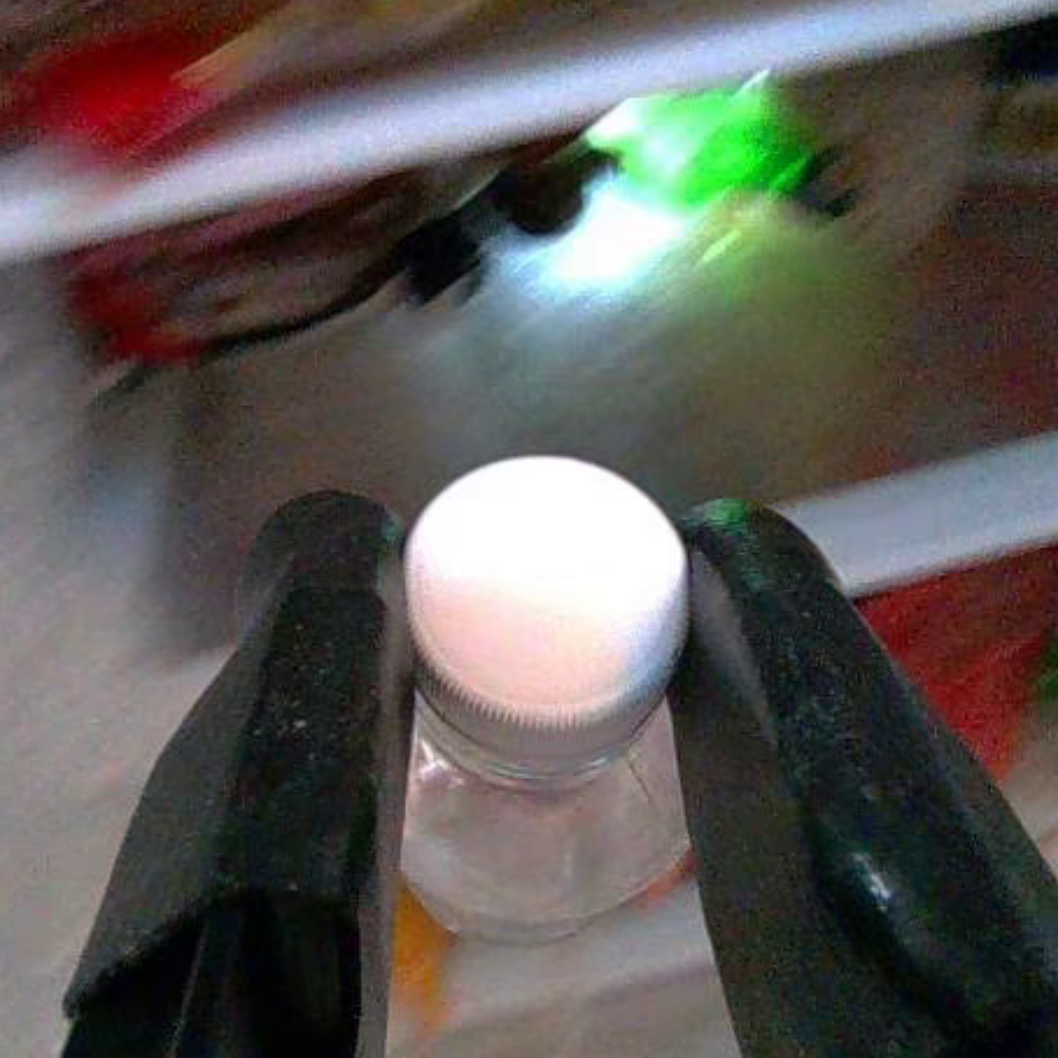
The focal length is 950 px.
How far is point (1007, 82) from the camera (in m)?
0.36
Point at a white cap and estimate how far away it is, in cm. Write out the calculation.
Position in the image: (546, 586)
Edges: (546, 457), (546, 765)
Size in pixels = 765 − 457 = 308 px
Physical size ≈ 3.0 cm
Distance from the camera = focal length × physical size ÷ size in pixels = 950 × 3.0 ÷ 308 = 9.3 cm
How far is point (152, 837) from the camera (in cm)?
6.2
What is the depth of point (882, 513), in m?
0.25
